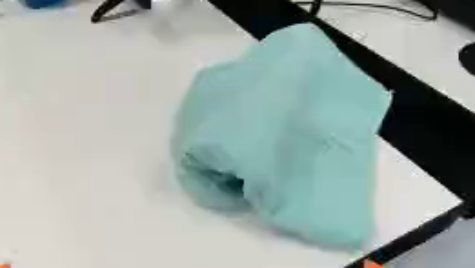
From the image, the width of the green towel at x=275, y=135 is estimated at 17.4cm.
The picture puts the green towel at x=275, y=135 at a depth of 36.1cm.
